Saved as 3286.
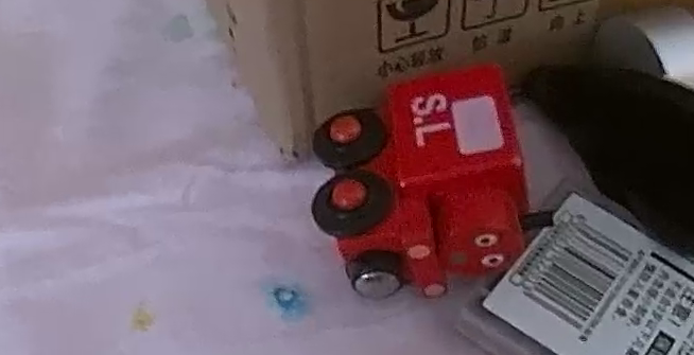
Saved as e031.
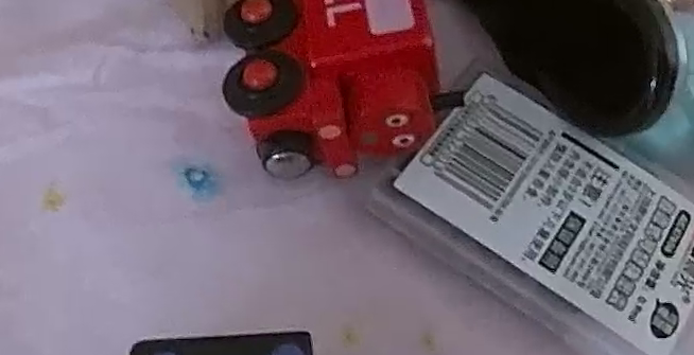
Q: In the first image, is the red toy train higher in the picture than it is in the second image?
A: no
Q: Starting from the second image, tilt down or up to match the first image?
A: up
